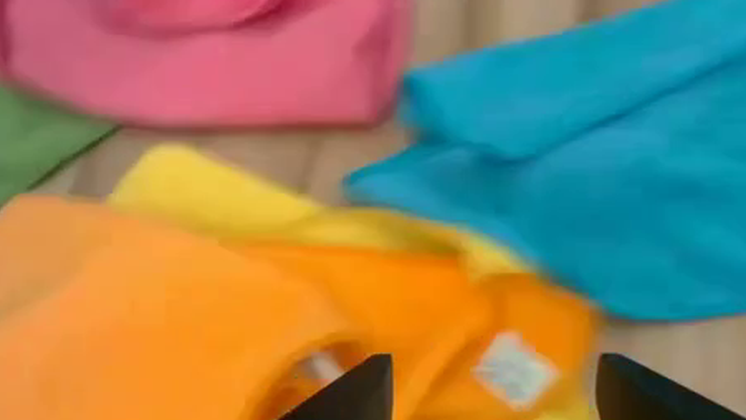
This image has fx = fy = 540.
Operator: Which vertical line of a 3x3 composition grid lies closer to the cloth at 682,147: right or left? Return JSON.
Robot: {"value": "right"}
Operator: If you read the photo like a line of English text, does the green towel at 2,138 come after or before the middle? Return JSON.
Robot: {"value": "before"}
